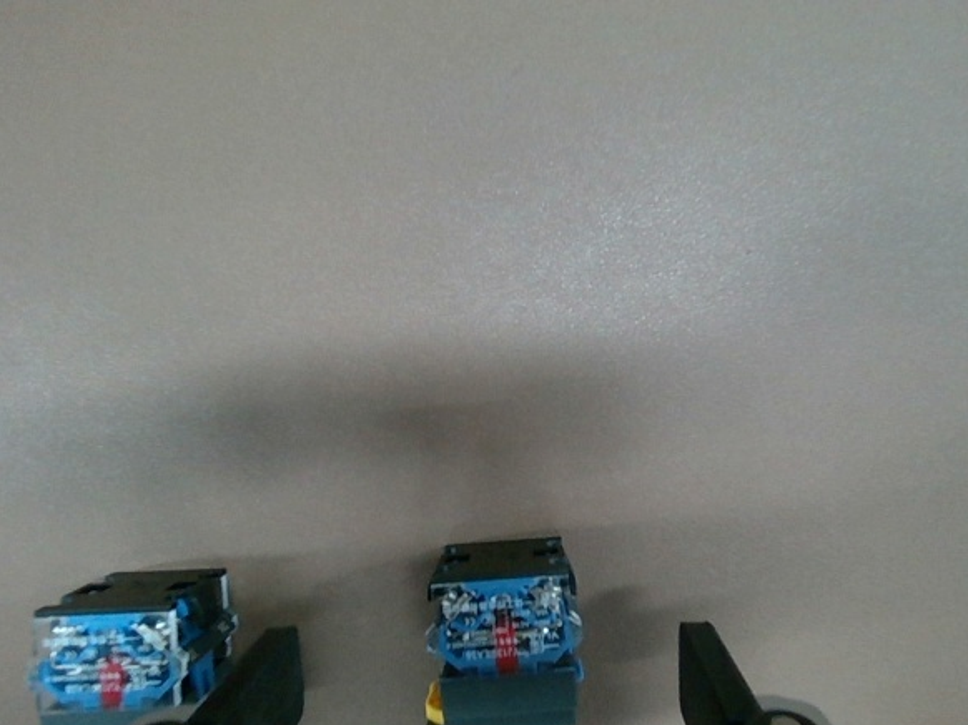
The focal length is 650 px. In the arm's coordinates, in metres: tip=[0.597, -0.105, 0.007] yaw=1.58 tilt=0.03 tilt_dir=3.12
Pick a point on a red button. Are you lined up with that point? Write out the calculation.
Red button: at (499, 624)
Where the gripper would land: (490, 635)
Offset right in the image ≈ 0.002 m
Offset up in the image ≈ 0.006 m
Image right, in the arm's axes = (cos(yaw), sin(yaw)) = (cos(1.58), sin(1.58)) = (-0.009, 1.000)
Image up, in the arm's axes = (-sin(yaw), cos(yaw)) = (-1.000, -0.009)
Move = offset right · image right + offset up · image up = 0.002 · (-0.009, 1.000) + 0.006 · (-1.000, -0.009) = (-0.006, 0.002) m
New position = tip + move = (0.597, -0.105) + (-0.006, 0.002) = (0.591, -0.103) m
Length of the move = √((-0.006)² + 0.002²) = 0.006 m
Lined up (within 0.02 m)? 0.006 < 0.02, so yes
